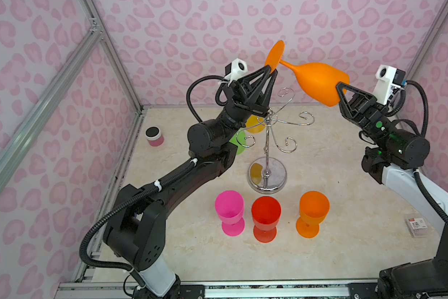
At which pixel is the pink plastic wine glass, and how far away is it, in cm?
(229, 206), 79.3 cm
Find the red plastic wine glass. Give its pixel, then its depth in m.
(266, 212), 0.785 m
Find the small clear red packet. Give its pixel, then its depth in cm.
(418, 226), 85.0 cm
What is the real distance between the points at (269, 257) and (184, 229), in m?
0.285
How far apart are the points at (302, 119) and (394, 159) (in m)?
0.256
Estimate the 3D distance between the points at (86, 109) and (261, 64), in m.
0.654
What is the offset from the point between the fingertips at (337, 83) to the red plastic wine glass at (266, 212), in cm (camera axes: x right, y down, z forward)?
-13.9, 33.8, 22.2
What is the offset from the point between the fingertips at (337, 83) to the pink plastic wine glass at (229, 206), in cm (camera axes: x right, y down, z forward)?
-24.5, 32.0, 23.0
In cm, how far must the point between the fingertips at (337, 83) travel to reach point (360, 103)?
6.4
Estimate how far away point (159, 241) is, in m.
0.477
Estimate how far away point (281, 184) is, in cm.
96.5
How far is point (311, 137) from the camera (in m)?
1.115
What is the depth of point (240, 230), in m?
0.873
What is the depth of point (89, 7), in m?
0.880
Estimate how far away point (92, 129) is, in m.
0.940
